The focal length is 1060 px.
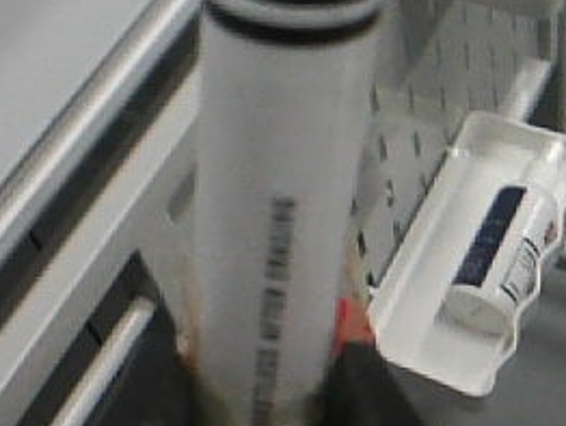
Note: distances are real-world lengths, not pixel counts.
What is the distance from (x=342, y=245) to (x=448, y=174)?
2.042 ft

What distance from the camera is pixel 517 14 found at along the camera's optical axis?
0.520m

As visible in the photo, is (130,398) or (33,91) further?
(33,91)

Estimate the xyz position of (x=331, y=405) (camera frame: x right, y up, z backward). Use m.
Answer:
(0.004, -0.018, -0.101)

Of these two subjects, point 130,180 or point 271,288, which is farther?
point 130,180

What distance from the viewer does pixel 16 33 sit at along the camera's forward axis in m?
0.286

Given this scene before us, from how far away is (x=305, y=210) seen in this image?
3.50 inches

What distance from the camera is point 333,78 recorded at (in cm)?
8.2

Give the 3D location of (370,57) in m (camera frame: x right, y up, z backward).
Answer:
(0.007, 0.013, -0.085)

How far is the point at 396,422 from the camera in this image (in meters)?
0.096

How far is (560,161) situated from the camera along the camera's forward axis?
2.304 feet

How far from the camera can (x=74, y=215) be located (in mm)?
356

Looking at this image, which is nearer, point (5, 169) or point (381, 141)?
point (5, 169)

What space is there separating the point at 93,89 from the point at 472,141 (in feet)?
1.427

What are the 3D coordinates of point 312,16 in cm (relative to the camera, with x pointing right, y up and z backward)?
(0.2, 1.4, -7.8)

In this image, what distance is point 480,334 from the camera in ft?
2.108

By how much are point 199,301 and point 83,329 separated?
0.280 meters

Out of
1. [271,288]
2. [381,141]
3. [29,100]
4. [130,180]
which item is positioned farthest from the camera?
[381,141]

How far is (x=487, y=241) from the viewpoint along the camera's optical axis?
66.2cm

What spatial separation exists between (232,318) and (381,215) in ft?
1.761

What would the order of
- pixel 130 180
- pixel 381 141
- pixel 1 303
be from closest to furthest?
pixel 1 303, pixel 130 180, pixel 381 141

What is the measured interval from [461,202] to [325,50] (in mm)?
632

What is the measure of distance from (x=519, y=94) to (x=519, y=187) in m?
0.145
